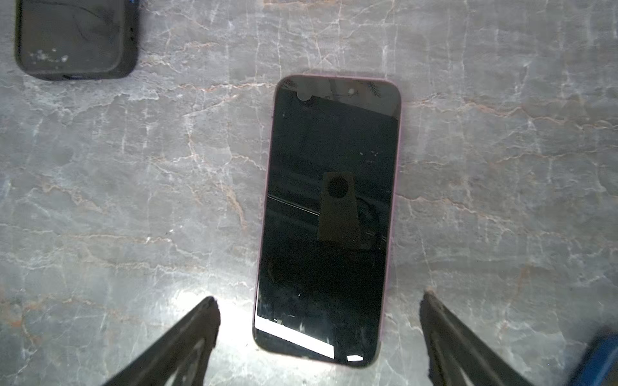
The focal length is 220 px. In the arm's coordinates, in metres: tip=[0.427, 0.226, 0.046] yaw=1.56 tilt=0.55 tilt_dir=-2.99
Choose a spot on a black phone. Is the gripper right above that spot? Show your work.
Black phone: at (76, 38)
Going straight down, the gripper lands at: (319, 286)
Error right in the picture: about -0.150 m
Error up in the picture: about 0.138 m
Picture right, in the arm's axes = (cos(yaw), sin(yaw)) = (cos(1.56), sin(1.56)) = (0.011, 1.000)
Picture up, in the arm's axes = (-sin(yaw), cos(yaw)) = (-1.000, 0.011)
Move = error right * picture right + error up * picture up = -0.150 * (0.011, 1.000) + 0.138 * (-1.000, 0.011) = (-0.140, -0.148) m
Goal = tip + move = (0.427, 0.226) + (-0.140, -0.148) = (0.287, 0.078) m
Distance to move = sqrt((-0.140)^2 + (-0.148)^2) = 0.204 m
Lined up (within 0.02 m)? 0.204 >= 0.02, so no
